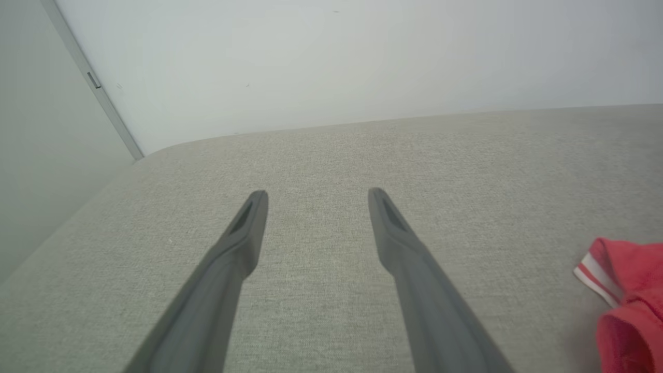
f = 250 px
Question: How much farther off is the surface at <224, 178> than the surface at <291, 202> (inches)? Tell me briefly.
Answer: 2.2 in, approximately.

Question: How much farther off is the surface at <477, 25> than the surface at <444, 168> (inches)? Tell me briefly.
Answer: 8.1 in, approximately.

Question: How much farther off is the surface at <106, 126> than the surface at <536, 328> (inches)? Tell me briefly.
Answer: 17.6 in, approximately.

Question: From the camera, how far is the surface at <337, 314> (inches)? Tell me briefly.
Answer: 6.6 in, roughly.

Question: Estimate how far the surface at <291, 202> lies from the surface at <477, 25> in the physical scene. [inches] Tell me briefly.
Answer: ~20.2 in

